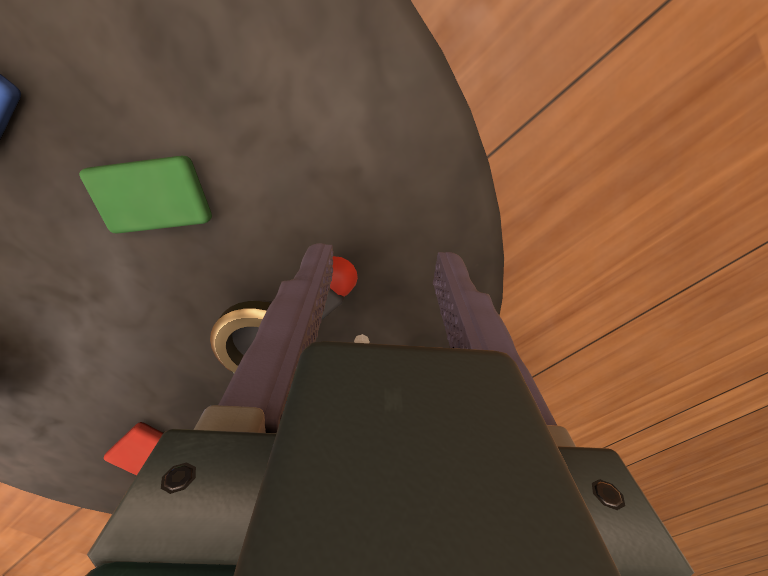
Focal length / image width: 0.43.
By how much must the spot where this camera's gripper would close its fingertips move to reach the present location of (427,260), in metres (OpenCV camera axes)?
(0.028, -0.006, 0.060)

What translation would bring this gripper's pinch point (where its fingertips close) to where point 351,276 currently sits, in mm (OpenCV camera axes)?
(-17, 5, 16)

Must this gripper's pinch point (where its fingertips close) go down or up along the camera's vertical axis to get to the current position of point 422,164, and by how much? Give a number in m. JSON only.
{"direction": "up", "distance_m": 0.058}

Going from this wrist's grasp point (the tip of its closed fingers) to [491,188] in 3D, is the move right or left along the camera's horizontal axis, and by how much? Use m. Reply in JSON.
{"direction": "right", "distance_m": 0.064}

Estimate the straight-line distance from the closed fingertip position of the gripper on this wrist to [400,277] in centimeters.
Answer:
6.8

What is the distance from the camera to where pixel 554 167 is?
637 millimetres

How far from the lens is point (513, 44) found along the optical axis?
0.546 metres

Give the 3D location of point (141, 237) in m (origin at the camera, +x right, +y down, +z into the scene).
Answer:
(-0.153, -0.032, 0.221)

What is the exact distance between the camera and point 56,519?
4.080 ft

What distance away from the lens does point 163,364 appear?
0.274 m

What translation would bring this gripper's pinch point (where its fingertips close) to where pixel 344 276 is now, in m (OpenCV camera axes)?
(-0.021, 0.005, 0.013)

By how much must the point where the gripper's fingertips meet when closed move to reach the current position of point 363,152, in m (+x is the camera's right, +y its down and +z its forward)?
(-0.012, -0.064, 0.027)

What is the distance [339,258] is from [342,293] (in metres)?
0.019

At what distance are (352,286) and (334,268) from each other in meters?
0.014

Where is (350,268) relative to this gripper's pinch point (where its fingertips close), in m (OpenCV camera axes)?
(-0.018, 0.001, 0.017)

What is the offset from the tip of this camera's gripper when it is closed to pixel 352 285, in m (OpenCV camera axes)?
(-0.017, 0.010, 0.018)

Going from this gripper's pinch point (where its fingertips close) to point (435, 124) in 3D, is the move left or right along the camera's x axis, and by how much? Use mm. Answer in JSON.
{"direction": "right", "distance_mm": 27}

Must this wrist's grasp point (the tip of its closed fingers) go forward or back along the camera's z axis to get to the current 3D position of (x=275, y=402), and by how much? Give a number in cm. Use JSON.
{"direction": "back", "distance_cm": 8.8}

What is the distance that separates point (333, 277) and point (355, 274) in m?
0.013

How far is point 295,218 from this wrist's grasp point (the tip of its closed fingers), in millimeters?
78
